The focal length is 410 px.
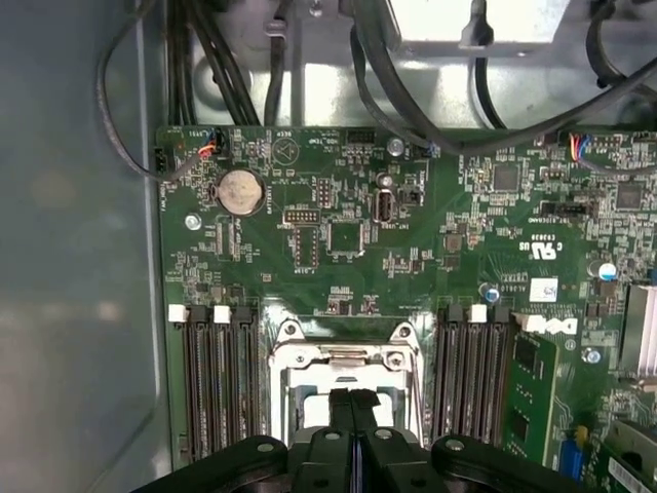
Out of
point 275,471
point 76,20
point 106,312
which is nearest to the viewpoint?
point 275,471

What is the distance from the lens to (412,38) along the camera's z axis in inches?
4.06

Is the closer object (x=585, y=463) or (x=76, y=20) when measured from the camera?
(x=76, y=20)

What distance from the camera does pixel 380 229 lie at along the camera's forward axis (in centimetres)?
19.3

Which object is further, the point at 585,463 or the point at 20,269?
the point at 585,463

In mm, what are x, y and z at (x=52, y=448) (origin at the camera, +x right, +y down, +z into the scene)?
(-85, 61, 125)

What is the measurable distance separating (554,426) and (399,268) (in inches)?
4.56

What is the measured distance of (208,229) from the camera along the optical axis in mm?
194

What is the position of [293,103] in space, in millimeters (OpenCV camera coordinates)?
(-16, -72, 199)

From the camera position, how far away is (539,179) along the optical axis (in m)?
0.188

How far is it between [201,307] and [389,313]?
8.8 centimetres

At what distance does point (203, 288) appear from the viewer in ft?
0.648

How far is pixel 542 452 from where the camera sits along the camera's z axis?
0.564 feet

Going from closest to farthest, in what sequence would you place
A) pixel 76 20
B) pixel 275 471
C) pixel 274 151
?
pixel 275 471 → pixel 76 20 → pixel 274 151

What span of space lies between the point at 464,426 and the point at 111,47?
0.228m

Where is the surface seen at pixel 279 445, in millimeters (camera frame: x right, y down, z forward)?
(-12, 51, 107)

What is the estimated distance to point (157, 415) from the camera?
0.649 feet

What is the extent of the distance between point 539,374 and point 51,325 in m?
0.185

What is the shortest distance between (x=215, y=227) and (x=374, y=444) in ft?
0.410

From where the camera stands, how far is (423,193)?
0.190 metres

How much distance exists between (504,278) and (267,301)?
0.115m

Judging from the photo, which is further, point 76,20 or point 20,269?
point 76,20

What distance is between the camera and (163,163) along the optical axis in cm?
18.2
